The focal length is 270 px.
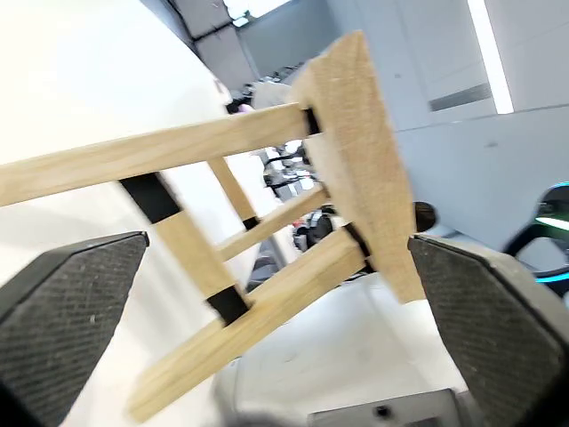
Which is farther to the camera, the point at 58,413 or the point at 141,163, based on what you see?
the point at 141,163

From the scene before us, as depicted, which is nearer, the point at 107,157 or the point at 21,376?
the point at 21,376

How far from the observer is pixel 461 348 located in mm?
71

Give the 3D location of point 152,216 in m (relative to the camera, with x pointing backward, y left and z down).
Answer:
(-0.151, 0.074, -0.006)

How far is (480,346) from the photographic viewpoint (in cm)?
6.4

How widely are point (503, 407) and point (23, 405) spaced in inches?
3.76

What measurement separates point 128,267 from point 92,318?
20mm

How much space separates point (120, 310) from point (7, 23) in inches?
13.41

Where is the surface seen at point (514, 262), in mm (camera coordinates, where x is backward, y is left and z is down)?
(-62, -53, 8)

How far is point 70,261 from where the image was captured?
0.207 ft

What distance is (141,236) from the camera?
9.5cm

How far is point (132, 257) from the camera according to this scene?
3.52 inches

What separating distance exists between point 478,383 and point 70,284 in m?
0.10

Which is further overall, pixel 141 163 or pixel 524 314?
pixel 141 163

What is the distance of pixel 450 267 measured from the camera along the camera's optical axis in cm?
7.4

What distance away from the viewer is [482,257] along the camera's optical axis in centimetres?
6.4

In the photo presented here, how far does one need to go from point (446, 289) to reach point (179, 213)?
136 mm

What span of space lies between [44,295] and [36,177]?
10.4cm

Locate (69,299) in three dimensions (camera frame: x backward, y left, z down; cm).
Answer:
(-6.2, 4.9, 1.7)

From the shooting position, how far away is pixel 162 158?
5.49 inches

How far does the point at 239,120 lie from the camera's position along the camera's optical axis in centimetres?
14.5
